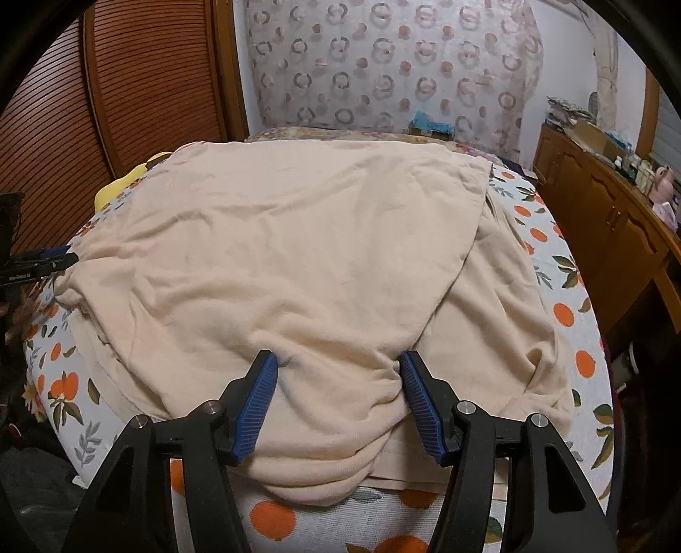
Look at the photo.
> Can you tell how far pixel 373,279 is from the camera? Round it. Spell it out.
Fifteen centimetres
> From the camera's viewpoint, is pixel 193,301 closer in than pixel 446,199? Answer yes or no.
Yes
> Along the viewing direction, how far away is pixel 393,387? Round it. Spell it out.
Ten centimetres
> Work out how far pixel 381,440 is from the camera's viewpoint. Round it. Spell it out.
Nine centimetres
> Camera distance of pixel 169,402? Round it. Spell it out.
Ten centimetres
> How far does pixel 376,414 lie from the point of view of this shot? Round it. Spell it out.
Ten centimetres
